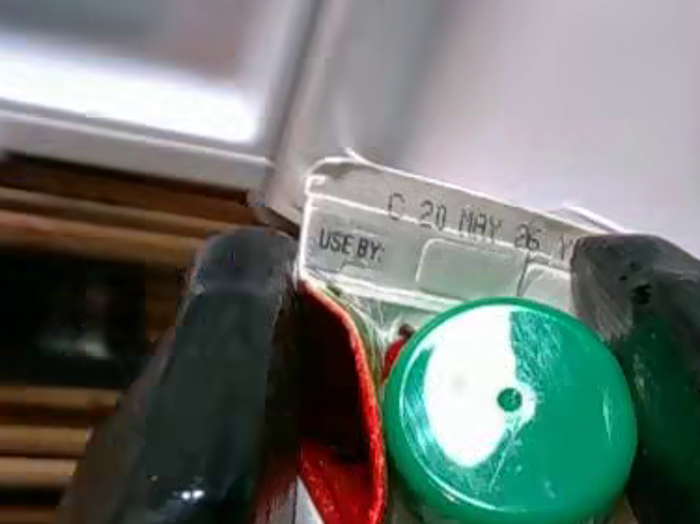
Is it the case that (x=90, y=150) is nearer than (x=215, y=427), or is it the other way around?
(x=215, y=427)

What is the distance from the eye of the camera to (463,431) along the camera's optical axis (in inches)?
3.06

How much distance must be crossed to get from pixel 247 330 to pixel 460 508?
0.027 m

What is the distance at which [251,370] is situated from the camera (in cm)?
6.8

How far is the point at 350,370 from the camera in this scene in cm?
8.3

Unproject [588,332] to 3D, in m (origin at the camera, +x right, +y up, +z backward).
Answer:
(0.026, -0.008, -0.082)

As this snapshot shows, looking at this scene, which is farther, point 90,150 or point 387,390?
point 90,150

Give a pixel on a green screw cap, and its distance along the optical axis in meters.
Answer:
[506,435], 0.077 meters

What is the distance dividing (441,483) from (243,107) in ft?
1.364

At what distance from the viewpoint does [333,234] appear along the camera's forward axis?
0.103 metres

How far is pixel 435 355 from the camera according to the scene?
8.3 centimetres

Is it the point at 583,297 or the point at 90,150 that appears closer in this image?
the point at 583,297

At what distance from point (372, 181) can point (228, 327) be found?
4.0 centimetres

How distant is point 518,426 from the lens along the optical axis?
0.254ft

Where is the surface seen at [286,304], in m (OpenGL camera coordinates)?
(-0.006, -0.004, -0.079)

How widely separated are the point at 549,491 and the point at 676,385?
1.6cm

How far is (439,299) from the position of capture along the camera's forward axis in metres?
0.108

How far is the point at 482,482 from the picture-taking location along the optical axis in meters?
0.075
